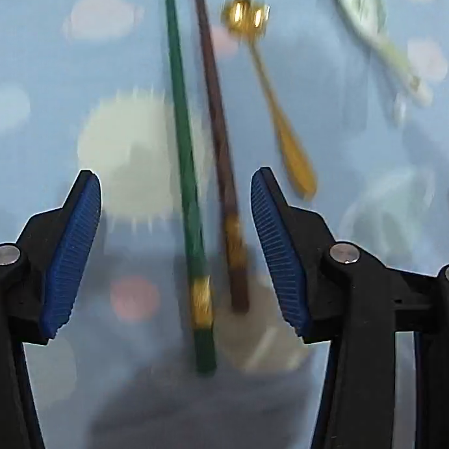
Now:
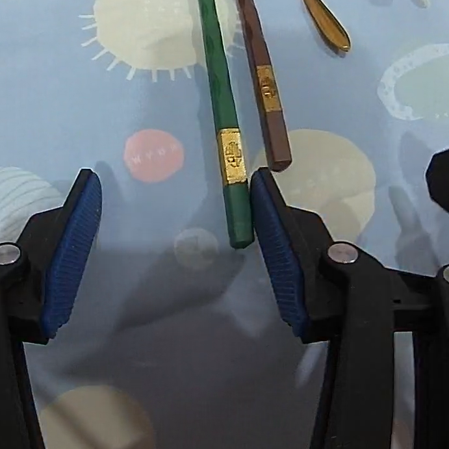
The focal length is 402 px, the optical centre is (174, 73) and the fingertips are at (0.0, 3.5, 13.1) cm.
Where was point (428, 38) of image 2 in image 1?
[396, 163]
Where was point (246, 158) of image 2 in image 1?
[214, 305]
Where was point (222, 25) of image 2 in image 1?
[198, 169]
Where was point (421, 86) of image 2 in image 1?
[380, 221]
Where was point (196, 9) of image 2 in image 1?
[174, 152]
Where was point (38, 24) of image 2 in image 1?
[25, 165]
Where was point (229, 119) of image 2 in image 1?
[200, 269]
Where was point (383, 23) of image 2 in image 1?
[353, 153]
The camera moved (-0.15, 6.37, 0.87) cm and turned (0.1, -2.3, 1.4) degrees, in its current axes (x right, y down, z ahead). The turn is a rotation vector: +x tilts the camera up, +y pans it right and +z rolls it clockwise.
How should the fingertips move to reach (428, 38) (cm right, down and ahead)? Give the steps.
Same point in image 1: (396, 163)
Lens distortion: too large to triangulate
Depth: about 17.2 cm
Right of the camera: about 12.8 cm
Down from the camera: about -1.8 cm
From the fingertips = (right, down, depth) - fingertips = (12.8, -1.8, 17.2) - (0.0, 3.5, 13.1) = (12.8, -5.3, 4.1) cm
Between the fingers? no
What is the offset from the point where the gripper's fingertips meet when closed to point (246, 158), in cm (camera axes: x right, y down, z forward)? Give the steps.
Same point in image 1: (214, 305)
Lens distortion: too large to triangulate
Depth: about 13.4 cm
Right of the camera = (x - centre x) * depth / focal length = (246 - 174) * 13.4 / 402 = 2.4 cm
Down from the camera = (y - centre y) * depth / focal length = (158 - 73) * 13.4 / 402 = 2.8 cm
From the fingertips = (right, down, depth) - fingertips = (2.4, 2.8, 13.4) - (0.0, 3.5, 13.1) = (2.4, -0.7, 0.3) cm
Between the fingers? maybe
